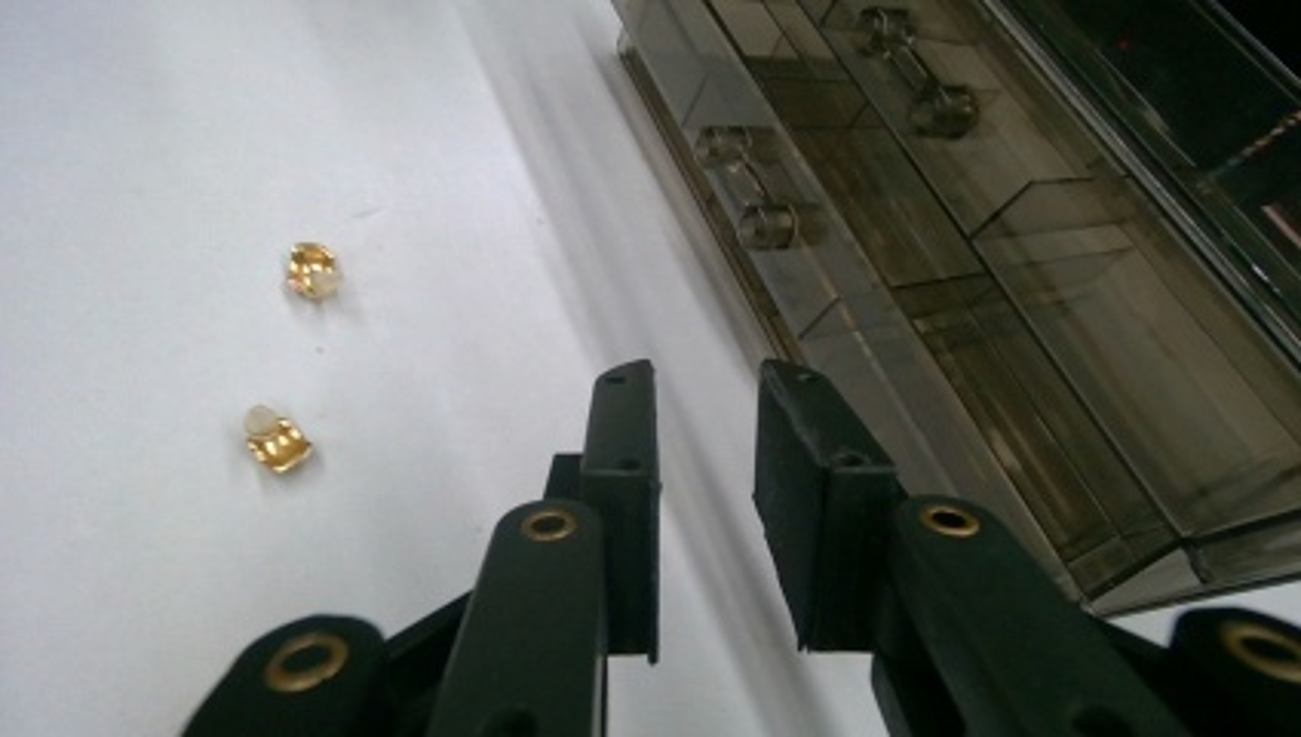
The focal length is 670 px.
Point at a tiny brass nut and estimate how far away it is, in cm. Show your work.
Position in the image: (314, 274)
Opposite edges: (288, 259), (340, 285)
Size in the image = √((340 - 288)² + (285 - 259)²) = 58 px
Physical size ≈ 1.3 cm
Depth = focal length · physical size / size in the image = 670 · 1.3 / 58 = 15.0 cm
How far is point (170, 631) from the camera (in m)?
0.122
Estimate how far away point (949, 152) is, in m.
0.147
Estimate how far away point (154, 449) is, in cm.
13.6
